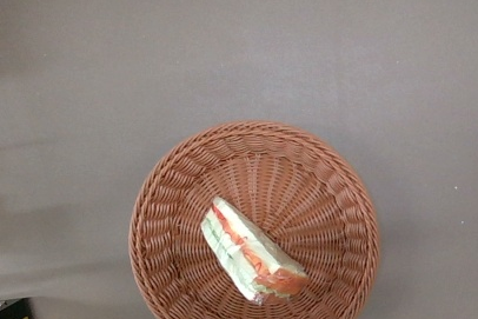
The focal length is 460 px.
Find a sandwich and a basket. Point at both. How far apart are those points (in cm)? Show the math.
Sandwich: pixel (251, 251), depth ≈ 48.4 cm
Basket: pixel (165, 292), depth ≈ 56.1 cm
Gap across the image ≈ 12.7 cm
Depth gap = 56.1 − 48.4 = 7.7 cm
Straight-line distance = √(gap across the image² + depth gap²) = √(12.7² + 7.7²) = 14.9 cm
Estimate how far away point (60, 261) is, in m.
0.59
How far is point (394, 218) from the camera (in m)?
0.59
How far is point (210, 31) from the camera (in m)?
0.55
